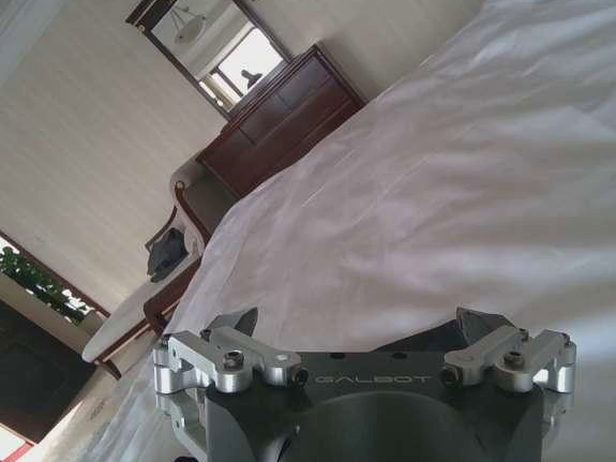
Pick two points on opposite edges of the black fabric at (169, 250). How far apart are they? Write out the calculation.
Physical size: about 39.7 cm
Endpoints: (148, 272), (183, 237)
Size in pixels = sqrt((183 - 148)^2 + (272 - 237)^2) = 49 px
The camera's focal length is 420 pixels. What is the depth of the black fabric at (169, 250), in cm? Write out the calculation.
Depth = focal length * physical size / size in pixels = 420 * 39.7 / 49 = 340.3 cm
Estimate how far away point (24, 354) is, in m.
4.094
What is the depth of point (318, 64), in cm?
269.2
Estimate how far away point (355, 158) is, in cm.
89.9
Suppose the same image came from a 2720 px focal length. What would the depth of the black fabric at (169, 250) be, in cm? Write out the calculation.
Depth = focal length * physical size / size in pixels = 2720 * 39.7 / 49 = 2203.8 cm
